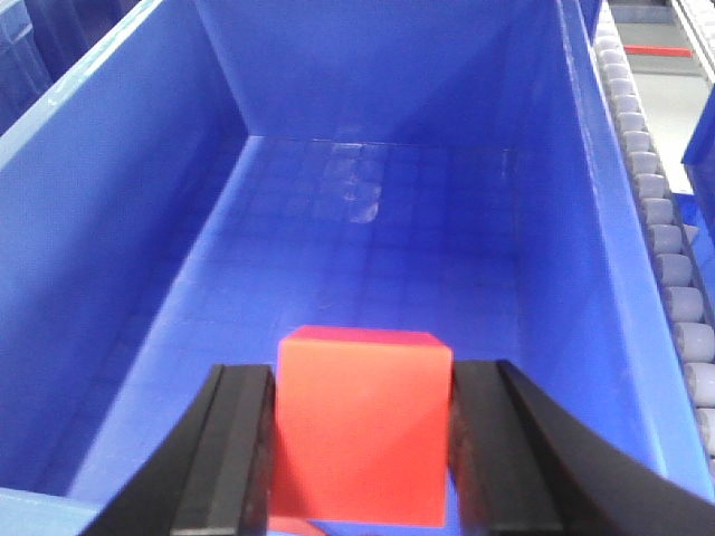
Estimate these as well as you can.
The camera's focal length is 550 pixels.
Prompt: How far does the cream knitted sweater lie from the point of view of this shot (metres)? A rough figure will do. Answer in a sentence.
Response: I don't see a cream knitted sweater.

Prompt: camera to the dark blue crate @ [102, 223] distance pls
Give it in metres. A rough figure will do. Answer in a sentence.
Response: The camera is 0.41m from the dark blue crate @ [102, 223].

Prompt: Locate the red cube and estimate the distance from the camera (metres).
Response: [363, 419], 0.11m

